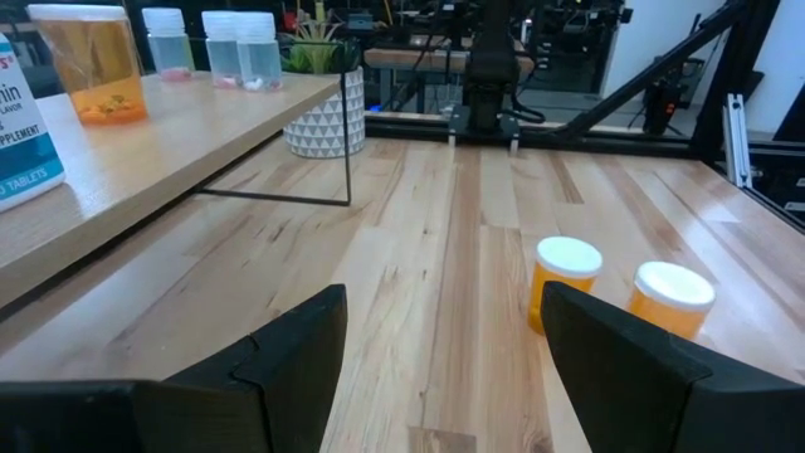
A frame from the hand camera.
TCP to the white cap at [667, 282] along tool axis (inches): 5.4
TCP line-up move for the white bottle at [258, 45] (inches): left by 5.4, then up by 3.4
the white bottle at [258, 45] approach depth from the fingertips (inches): 11.0
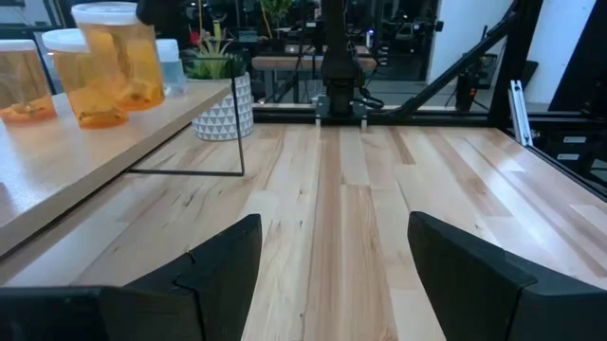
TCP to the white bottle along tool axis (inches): 11.0
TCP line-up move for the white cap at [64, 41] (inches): left by 7.9, then up by 2.8
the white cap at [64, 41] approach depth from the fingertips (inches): 6.3
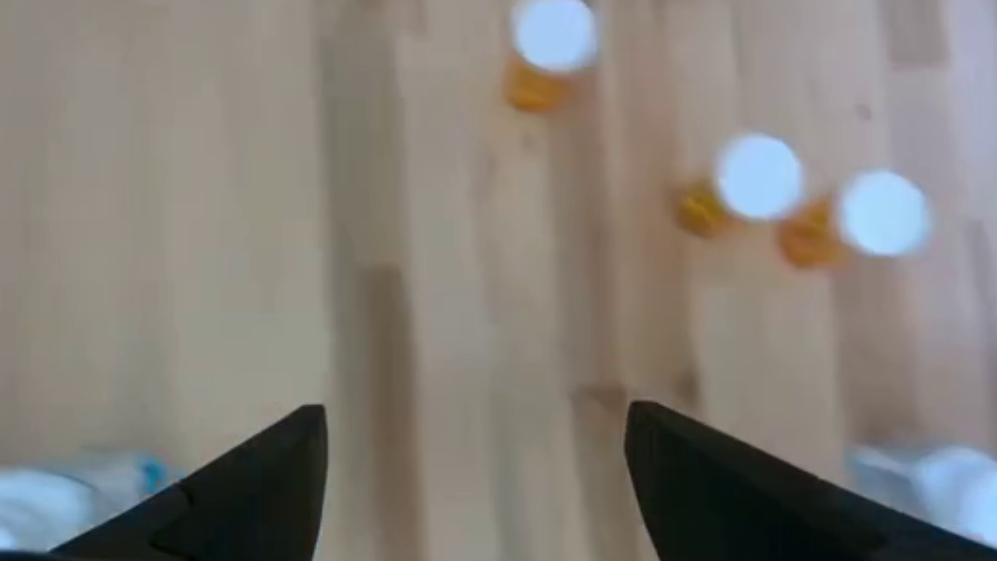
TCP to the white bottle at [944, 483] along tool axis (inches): 6.7
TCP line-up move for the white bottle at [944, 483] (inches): right by 10.1, then down by 5.0
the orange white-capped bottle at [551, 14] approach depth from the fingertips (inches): 10.8
